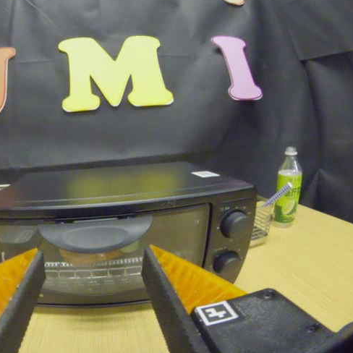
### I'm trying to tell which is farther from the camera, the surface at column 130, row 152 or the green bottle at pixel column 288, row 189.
surface at column 130, row 152

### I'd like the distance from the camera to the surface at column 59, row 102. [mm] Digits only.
550

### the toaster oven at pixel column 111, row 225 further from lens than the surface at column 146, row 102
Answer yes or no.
No

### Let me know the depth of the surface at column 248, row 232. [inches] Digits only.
10.2

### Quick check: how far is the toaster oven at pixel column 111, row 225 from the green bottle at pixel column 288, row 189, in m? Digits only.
0.396

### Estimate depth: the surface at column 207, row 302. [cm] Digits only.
9.0

